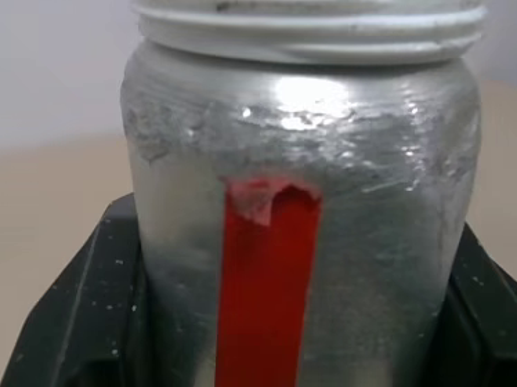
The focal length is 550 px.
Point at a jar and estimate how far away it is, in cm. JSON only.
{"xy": [304, 183], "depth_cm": 5.5}
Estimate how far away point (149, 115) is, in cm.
6.1
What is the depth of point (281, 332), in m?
0.061
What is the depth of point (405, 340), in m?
0.064
